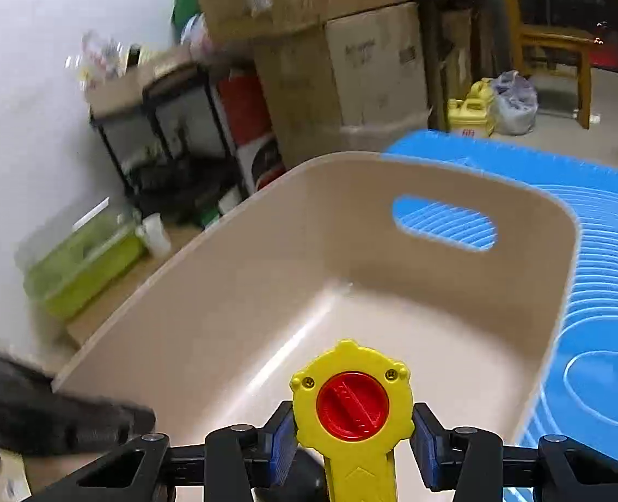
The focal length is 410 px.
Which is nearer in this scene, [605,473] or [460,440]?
[605,473]

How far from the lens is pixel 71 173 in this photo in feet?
3.278

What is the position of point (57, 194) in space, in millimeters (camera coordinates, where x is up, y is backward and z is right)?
(188, -982, -711)

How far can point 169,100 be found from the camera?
0.835 metres

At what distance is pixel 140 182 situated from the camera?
1.067m

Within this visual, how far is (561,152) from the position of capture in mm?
1324

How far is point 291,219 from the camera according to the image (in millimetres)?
298

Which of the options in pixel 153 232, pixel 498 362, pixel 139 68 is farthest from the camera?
pixel 153 232

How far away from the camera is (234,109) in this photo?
99.1cm

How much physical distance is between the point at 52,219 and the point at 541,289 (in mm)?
1130

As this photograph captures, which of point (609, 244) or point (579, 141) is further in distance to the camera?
point (579, 141)

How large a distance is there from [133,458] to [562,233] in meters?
0.222

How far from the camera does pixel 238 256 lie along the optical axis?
0.887 feet

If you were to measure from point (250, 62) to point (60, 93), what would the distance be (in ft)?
1.768

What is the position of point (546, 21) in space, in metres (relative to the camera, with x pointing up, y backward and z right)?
(1.699, -2.143, 1.548)

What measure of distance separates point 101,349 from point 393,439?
169 millimetres

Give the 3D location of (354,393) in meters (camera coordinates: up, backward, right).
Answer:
(-0.044, -0.119, 0.014)

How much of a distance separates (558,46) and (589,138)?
43.2 centimetres

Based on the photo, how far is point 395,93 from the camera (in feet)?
3.222

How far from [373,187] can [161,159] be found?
0.887 m

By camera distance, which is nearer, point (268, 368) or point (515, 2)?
point (268, 368)

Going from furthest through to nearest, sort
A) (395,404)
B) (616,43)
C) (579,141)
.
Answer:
(616,43) → (579,141) → (395,404)

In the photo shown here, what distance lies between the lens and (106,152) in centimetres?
106.5
